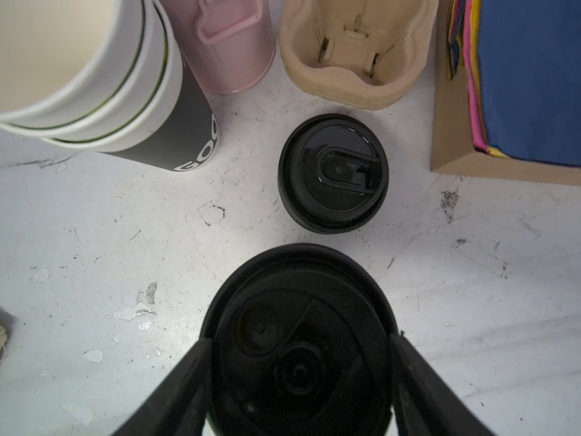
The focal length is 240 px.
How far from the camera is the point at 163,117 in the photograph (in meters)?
0.132

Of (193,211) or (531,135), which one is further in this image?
(193,211)

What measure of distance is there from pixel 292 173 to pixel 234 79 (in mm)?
101

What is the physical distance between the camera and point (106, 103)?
0.332 ft

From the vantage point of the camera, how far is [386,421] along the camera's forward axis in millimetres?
82

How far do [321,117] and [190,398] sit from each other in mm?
180

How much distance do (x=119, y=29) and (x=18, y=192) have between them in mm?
248

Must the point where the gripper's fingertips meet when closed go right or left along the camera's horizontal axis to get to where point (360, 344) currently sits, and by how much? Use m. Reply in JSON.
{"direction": "right", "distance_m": 0.024}

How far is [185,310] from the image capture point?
224 mm

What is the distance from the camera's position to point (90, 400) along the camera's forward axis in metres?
0.224

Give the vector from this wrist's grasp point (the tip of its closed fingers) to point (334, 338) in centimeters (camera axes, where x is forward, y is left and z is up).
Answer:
(0.1, -1.4, 0.4)

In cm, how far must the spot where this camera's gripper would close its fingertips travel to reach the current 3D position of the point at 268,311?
1.9

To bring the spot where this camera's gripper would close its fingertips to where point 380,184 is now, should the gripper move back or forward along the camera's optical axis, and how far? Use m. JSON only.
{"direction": "forward", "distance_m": 0.080}

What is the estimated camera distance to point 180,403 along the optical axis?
0.214ft

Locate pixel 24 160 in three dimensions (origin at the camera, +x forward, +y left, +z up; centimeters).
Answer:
(23.8, 25.2, 5.1)

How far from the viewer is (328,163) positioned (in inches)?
7.14

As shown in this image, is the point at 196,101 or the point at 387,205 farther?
the point at 387,205

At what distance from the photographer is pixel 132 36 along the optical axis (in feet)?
0.314

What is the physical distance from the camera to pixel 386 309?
3.97 inches

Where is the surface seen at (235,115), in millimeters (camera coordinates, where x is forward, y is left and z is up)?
(231, 52, 90)

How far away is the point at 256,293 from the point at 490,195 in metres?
0.231

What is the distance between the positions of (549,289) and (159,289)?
13.66 inches

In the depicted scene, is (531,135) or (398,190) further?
(398,190)

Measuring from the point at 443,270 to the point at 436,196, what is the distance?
0.063 m

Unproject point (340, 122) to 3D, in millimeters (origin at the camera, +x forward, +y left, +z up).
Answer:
(181, -38, 67)
